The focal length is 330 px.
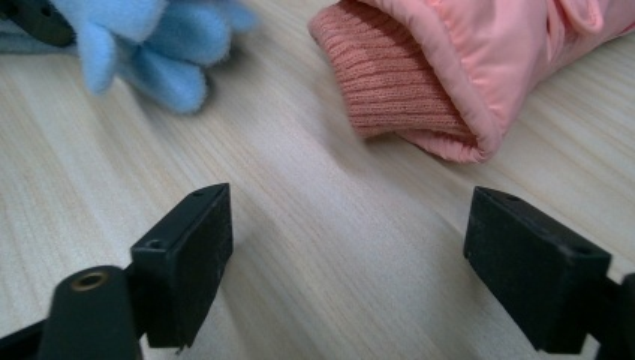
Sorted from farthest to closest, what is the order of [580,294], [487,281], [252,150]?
[252,150] > [487,281] > [580,294]

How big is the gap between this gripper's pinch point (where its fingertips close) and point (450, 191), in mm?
39

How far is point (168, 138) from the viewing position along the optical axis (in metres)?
0.125

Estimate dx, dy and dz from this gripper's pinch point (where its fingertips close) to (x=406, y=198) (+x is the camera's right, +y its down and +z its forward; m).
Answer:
(0.022, 0.000, 0.001)

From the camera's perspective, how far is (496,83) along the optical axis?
3.71 inches

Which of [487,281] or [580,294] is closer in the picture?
[580,294]

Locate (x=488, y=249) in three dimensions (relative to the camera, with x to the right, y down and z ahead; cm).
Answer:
(4.4, 1.8, 8.2)

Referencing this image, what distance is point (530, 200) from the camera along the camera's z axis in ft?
0.376

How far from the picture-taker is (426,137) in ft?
0.381

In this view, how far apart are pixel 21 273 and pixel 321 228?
95 mm

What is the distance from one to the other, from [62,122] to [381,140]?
0.127 m

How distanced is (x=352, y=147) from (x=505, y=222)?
61 millimetres

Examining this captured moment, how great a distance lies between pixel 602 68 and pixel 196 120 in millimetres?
180

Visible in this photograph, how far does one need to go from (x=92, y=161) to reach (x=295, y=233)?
0.267 ft

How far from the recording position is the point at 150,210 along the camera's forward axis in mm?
111

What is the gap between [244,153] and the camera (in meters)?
0.122

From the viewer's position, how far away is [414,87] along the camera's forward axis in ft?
0.330

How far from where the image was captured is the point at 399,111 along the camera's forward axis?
10.3cm

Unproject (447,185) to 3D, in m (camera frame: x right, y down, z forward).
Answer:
(0.047, 0.002, 0.117)

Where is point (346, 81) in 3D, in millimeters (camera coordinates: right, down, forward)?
(10, -32, 105)

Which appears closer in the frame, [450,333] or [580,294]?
[580,294]

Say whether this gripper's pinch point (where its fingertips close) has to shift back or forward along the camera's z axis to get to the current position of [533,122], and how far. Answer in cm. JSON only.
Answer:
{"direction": "forward", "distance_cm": 1.9}

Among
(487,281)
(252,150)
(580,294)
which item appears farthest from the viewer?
(252,150)

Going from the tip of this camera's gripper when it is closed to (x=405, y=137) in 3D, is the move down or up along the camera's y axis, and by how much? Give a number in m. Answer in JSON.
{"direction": "up", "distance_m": 0.023}

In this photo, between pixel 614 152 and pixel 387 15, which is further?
pixel 614 152

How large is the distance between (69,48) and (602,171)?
22.5 cm

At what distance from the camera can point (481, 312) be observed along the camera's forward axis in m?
0.096
